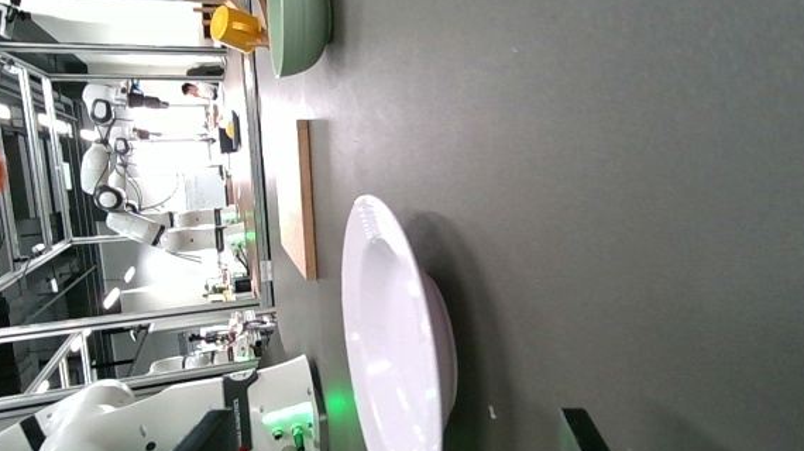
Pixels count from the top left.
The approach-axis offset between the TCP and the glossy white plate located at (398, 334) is 24 centimetres.
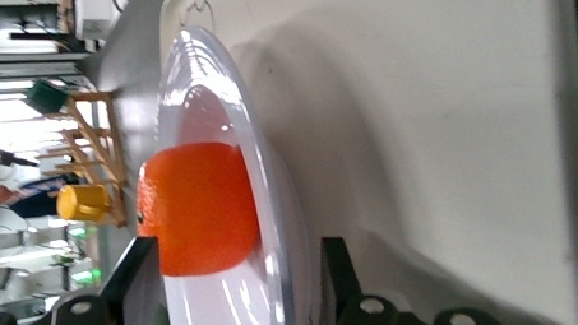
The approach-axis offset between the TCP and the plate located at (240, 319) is 10 centimetres.
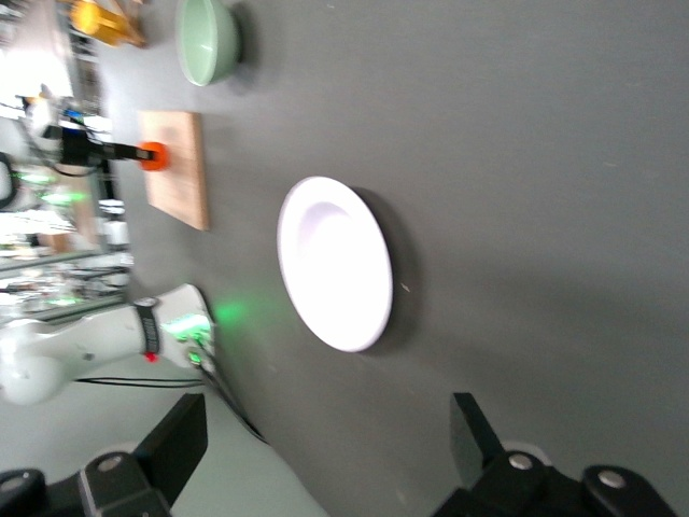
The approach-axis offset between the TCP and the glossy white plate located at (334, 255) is 39 centimetres.
